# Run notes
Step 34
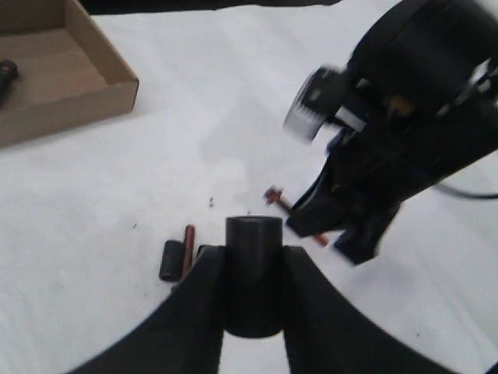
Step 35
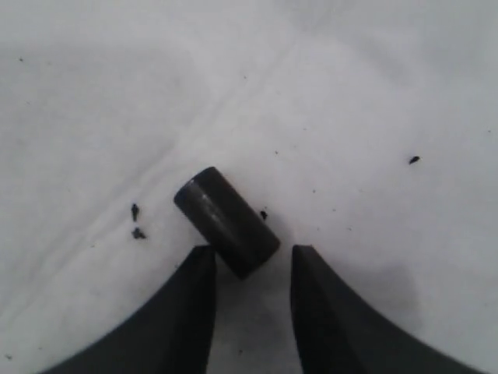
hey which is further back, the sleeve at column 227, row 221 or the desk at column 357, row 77 desk
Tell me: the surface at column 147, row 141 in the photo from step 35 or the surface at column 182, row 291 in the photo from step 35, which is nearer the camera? surface at column 182, row 291 in the photo from step 35
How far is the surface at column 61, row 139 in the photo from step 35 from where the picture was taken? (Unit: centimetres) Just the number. 13
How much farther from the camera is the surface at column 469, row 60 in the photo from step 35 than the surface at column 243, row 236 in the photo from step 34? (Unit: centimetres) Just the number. 6
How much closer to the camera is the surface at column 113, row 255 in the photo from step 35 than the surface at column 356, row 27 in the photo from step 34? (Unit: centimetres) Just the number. 63
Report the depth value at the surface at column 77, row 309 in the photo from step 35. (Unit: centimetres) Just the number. 12
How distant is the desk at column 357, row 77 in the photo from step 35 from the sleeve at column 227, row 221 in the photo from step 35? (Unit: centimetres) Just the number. 8
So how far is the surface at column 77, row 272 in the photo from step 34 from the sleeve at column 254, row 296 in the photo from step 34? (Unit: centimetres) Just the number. 26
